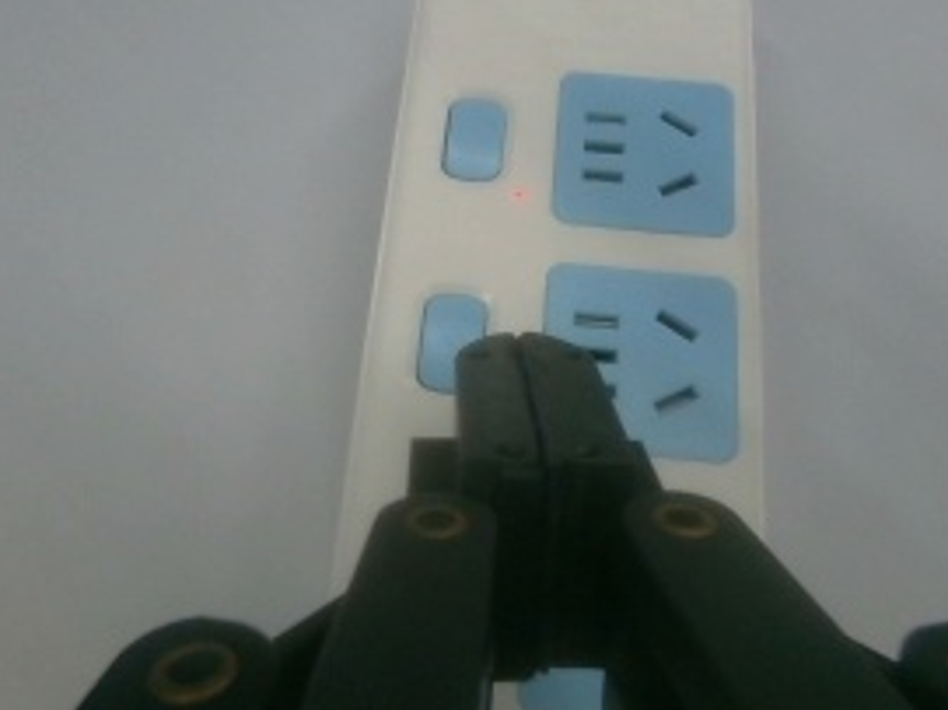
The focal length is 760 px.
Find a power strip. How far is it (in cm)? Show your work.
Location: (411, 190)
Edge pixels: (379, 265), (753, 265)
Span in pixels = 753 - 379 = 374 px
True span ~ 6.9 cm
Distance = focal length * true span / span in pixels = 760 * 6.9 / 374 = 14.0 cm
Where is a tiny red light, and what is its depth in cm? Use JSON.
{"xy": [519, 194], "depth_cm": 14.5}
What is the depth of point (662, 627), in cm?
6.3
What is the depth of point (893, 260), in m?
0.173
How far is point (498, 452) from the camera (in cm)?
8.1
